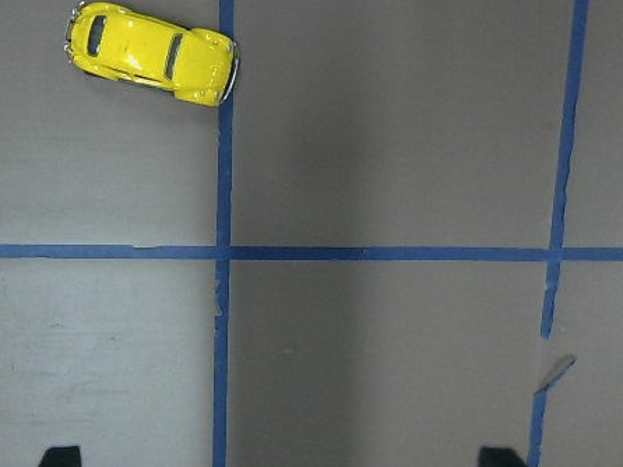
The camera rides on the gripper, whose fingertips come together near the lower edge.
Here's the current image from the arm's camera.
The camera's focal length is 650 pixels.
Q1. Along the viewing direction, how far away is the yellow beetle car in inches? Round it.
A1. about 16 inches

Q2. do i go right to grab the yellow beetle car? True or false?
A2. false

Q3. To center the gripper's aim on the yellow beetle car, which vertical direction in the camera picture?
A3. up

